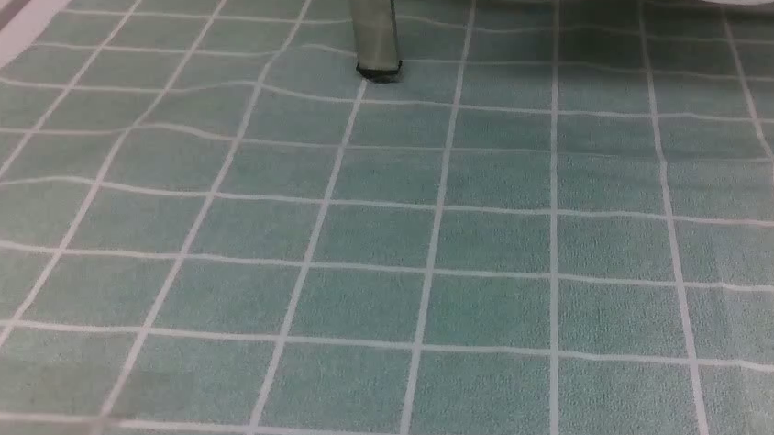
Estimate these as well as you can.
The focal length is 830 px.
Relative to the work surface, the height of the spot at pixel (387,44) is 1.8 centimetres.
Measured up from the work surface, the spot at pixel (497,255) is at 0.0 centimetres.
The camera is 21.1 centimetres above the work surface.
